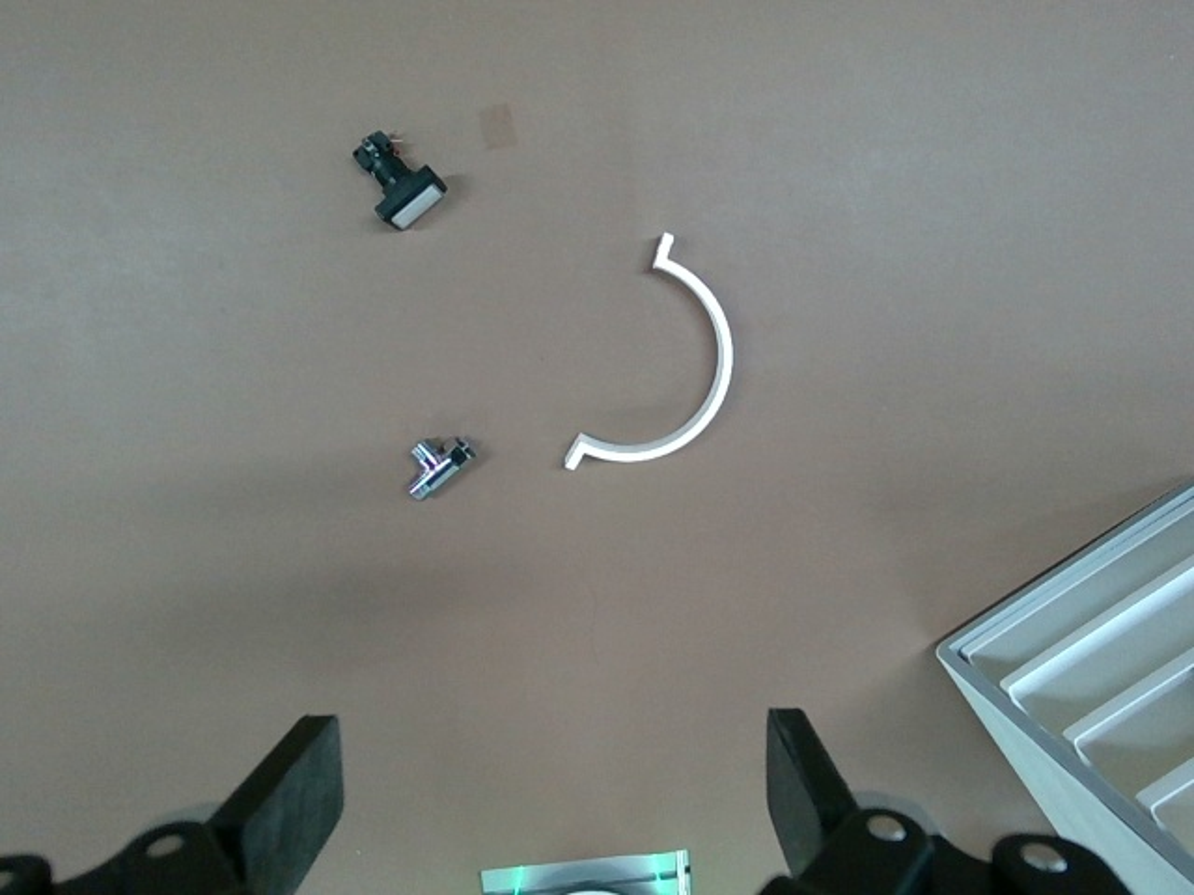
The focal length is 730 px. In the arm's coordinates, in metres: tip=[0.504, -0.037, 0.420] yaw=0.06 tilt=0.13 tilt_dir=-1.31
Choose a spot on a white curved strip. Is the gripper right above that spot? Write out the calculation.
White curved strip: at (586, 446)
Spot straight below the gripper: (575, 418)
Error right in the picture ≈ 0.009 m
Error up in the picture ≈ -0.022 m
Picture right, in the arm's axes = (cos(yaw), sin(yaw)) = (cos(0.06), sin(0.06)) = (0.998, 0.060)
Picture up, in the arm's axes = (-sin(yaw), cos(yaw)) = (-0.060, 0.998)
Move = error right × picture right + error up × picture up = 0.009 × (0.998, 0.060) + (-0.022) × (-0.060, 0.998) = (0.010, -0.021) m
Target = tip + move = (0.504, -0.037) + (0.010, -0.021) = (0.514, -0.058) m
Distance to move = √(0.010² + (-0.021)²) = 0.023 m
Lined up (within 0.02 m)? 0.023 ≥ 0.02, so no
